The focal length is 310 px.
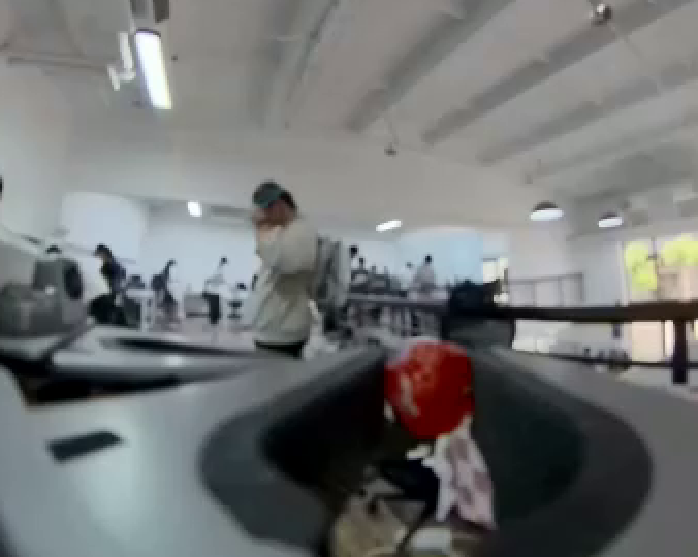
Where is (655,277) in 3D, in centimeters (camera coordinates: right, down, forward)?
(630.1, 36.6, 464.9)

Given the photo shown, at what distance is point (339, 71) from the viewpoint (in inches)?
131.30

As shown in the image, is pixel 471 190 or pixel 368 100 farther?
pixel 471 190

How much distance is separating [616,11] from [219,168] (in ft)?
18.352

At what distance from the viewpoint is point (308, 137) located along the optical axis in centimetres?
474.3

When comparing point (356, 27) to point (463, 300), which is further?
point (356, 27)

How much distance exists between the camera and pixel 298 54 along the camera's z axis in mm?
2736

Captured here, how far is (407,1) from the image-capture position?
7.013ft

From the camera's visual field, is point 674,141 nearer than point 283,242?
No

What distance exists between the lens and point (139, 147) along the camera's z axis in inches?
162.35

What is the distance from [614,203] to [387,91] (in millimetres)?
5579

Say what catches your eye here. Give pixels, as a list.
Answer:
- strawberry (428,386)

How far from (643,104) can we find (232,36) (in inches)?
226.74

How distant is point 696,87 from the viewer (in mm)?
2067

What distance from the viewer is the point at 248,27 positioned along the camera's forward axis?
254.2 cm

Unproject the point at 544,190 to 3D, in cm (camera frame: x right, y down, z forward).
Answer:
(451.8, -191.4, 608.4)

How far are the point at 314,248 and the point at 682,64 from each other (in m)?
5.134

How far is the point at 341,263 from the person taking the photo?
190.2cm
